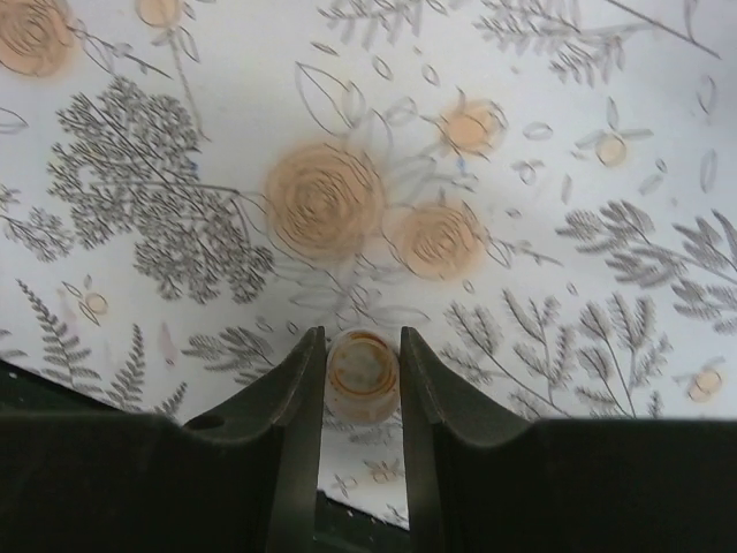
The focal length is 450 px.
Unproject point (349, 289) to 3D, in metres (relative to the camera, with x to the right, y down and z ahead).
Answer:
(-0.007, 0.003, 0.162)

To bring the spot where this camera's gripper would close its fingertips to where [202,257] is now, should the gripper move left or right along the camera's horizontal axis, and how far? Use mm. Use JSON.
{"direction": "left", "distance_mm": 57}

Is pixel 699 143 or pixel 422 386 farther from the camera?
pixel 699 143

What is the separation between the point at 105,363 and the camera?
17.0cm

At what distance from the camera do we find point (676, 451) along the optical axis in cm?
3.3

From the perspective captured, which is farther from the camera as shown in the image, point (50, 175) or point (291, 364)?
point (50, 175)

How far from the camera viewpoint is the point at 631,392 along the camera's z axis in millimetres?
173

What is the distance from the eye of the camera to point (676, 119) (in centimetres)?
14.6

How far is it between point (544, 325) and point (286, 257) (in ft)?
0.318

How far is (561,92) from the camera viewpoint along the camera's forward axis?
0.473ft

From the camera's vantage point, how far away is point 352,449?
7.10 inches

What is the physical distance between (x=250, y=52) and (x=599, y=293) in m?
0.144

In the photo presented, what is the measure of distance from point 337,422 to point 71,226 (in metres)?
0.119

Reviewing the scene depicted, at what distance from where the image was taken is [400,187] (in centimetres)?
15.2

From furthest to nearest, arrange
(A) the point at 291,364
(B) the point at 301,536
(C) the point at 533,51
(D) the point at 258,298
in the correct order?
(D) the point at 258,298 → (C) the point at 533,51 → (A) the point at 291,364 → (B) the point at 301,536

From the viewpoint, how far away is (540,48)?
14.1 centimetres

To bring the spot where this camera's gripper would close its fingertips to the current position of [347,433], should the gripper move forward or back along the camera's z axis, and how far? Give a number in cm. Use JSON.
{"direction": "forward", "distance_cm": 2.9}

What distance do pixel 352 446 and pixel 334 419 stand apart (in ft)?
0.046

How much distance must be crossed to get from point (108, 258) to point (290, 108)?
83mm

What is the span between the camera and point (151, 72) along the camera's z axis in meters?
0.142

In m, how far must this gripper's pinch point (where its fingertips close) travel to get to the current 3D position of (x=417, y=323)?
0.025

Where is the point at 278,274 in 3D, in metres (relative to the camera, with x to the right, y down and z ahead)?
(-0.032, -0.002, 0.160)

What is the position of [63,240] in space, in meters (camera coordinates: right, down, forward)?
(-0.107, -0.014, 0.157)

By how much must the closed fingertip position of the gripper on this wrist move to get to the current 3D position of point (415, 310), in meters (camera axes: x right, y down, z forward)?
(0.018, -0.009, 0.015)

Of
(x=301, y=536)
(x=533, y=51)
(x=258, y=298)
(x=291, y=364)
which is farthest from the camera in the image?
(x=258, y=298)

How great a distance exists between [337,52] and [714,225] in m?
0.141
